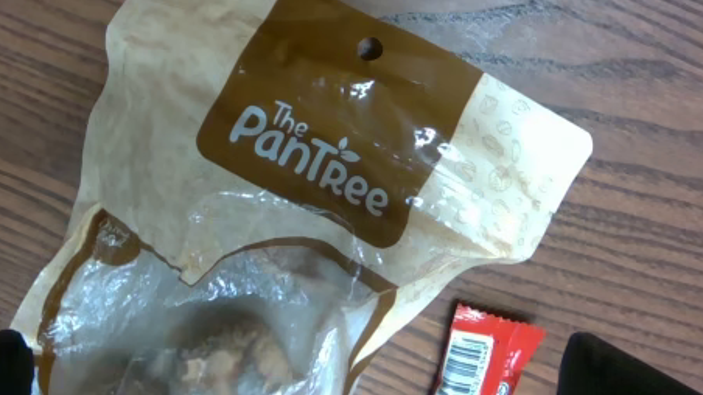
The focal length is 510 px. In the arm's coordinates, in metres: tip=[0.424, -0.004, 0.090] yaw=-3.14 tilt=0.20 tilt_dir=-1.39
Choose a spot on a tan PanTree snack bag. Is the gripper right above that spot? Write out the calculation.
Tan PanTree snack bag: at (321, 167)
Spot straight below the gripper: (293, 234)
Gap right in the picture: about 0.008 m
Gap up in the picture: about 0.022 m
Picture right, in the arm's axes = (cos(yaw), sin(yaw)) = (cos(-3.14), sin(-3.14)) = (-1.000, -0.002)
Picture up, in the arm's axes = (-sin(yaw), cos(yaw)) = (0.002, -1.000)
Move = gap right * picture right + gap up * picture up = 0.008 * (-1.000, -0.002) + 0.022 * (0.002, -1.000) = (-0.008, -0.022) m
New position = tip + move = (0.424, -0.004) + (-0.008, -0.022) = (0.416, -0.026) m
Length of the move = sqrt((-0.008)^2 + (-0.022)^2) = 0.023 m
Lined up (within 0.02 m)? 0.023 >= 0.02, so no
